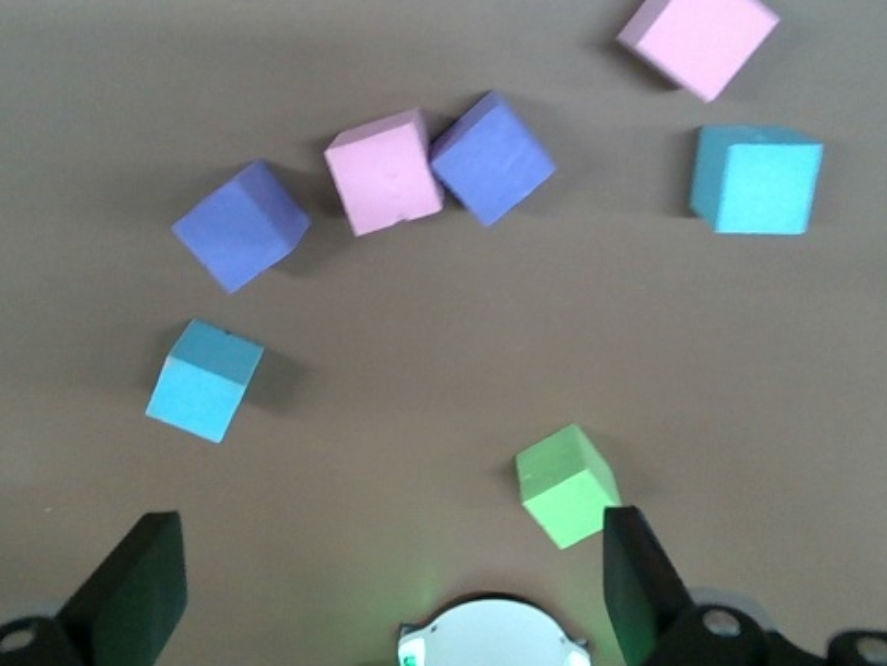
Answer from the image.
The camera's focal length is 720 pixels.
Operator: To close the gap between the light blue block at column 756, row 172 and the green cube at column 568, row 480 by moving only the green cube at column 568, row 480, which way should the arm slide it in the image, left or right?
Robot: right
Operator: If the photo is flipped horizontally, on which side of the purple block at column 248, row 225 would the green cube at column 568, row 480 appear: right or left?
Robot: left
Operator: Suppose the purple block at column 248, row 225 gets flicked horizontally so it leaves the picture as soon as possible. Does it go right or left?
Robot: left
